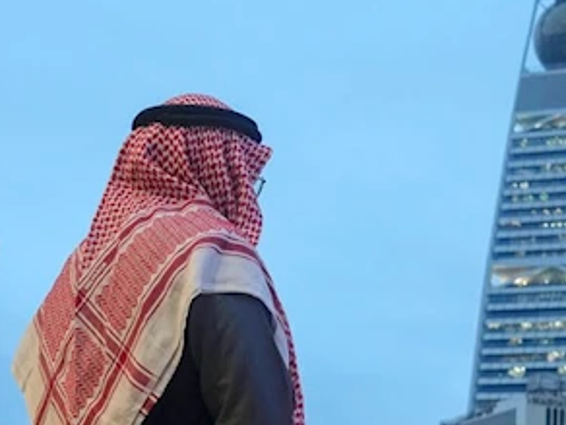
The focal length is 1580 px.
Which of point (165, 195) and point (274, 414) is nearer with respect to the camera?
point (274, 414)

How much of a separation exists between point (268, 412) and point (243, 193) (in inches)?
24.4

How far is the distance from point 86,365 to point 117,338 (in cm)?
11

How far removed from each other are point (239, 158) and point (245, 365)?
1.95ft

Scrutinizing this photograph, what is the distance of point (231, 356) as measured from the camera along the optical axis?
8.59 ft

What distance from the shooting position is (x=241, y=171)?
3.07 m

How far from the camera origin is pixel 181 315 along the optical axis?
108 inches

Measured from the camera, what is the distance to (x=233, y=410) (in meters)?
2.58

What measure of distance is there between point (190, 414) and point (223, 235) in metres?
0.32

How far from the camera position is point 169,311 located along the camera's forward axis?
2775 mm

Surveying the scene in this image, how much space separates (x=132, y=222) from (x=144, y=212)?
29 mm

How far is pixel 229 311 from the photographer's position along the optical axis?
2678 millimetres

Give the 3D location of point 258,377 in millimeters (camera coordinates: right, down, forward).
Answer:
(-40, 270, 2594)

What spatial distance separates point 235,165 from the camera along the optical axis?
3074 millimetres

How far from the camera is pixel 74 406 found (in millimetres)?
2932

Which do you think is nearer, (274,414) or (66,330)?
(274,414)

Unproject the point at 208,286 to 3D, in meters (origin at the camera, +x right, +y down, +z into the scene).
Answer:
(-0.13, 0.13, 2.72)

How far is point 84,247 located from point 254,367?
740mm

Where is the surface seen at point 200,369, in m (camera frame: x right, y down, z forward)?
(-0.14, 0.27, 2.69)

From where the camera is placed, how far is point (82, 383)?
2935 millimetres
